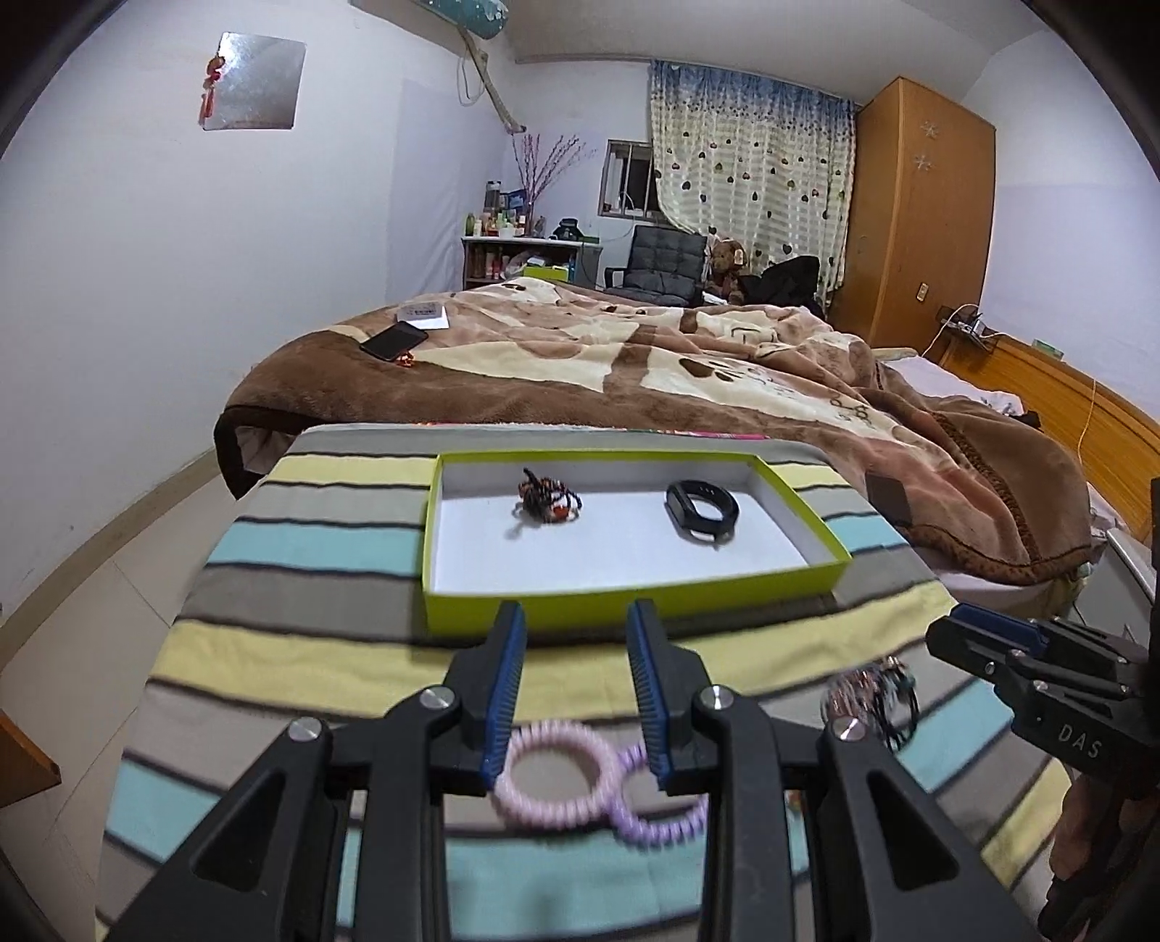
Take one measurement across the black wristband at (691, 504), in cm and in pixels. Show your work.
Real span ≈ 5.7 cm
Edge pixels: (666, 496), (736, 519)
Apparent span = √((736 − 666)² + (519 − 496)²) = 74 px
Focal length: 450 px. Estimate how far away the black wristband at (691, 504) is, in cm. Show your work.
Depth = focal length × real span ÷ apparent span = 450 × 5.7 ÷ 74 = 34.7 cm
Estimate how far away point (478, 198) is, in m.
2.216
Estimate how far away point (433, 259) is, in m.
2.056
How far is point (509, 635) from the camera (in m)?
0.102
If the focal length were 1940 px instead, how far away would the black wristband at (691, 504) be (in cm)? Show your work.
Depth = focal length × real span ÷ apparent span = 1940 × 5.7 ÷ 74 = 149.4 cm
